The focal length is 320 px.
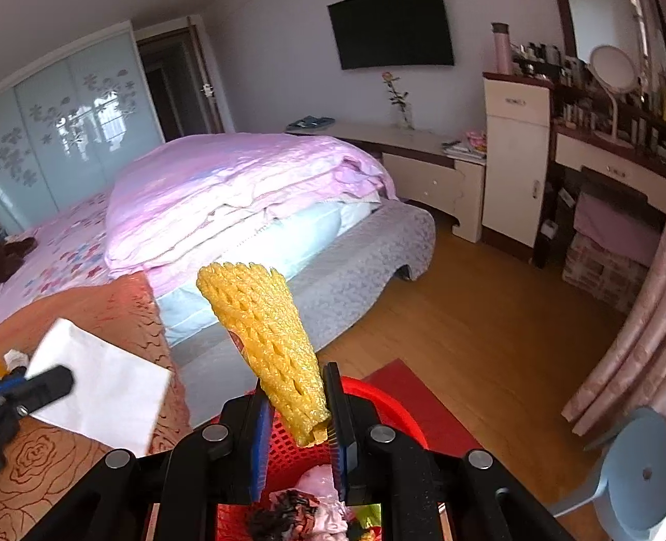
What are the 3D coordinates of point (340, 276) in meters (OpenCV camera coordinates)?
(0.023, 0.019, 0.941)

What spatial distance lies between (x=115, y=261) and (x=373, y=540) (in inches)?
30.25

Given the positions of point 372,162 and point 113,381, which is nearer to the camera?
point 113,381

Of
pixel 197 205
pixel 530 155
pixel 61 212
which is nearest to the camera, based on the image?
pixel 197 205

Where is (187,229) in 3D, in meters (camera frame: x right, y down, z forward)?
(-0.361, -0.109, 0.738)

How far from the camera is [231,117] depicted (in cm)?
385.4

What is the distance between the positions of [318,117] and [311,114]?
0.301 feet

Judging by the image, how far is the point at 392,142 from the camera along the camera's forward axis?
1645 mm

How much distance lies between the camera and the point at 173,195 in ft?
2.54

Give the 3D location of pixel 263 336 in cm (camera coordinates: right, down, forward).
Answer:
(-2.3, 2.2, 10.2)

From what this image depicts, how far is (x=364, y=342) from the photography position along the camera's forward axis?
1037 millimetres

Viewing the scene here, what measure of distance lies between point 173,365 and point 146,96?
365.7 cm

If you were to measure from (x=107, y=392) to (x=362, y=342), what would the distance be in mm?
944

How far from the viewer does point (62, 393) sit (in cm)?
11.4

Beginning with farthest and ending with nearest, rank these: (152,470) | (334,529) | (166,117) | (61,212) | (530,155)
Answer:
(166,117), (61,212), (530,155), (334,529), (152,470)

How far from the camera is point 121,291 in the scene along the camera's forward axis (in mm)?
393

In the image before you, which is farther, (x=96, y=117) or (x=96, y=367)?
(x=96, y=117)

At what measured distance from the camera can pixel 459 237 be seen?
1.49 metres

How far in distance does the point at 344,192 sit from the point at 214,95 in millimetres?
3620

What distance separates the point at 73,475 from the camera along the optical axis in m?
0.16

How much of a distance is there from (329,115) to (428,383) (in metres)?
2.27

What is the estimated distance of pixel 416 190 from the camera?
159.1 centimetres

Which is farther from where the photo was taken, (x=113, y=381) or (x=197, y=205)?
(x=197, y=205)
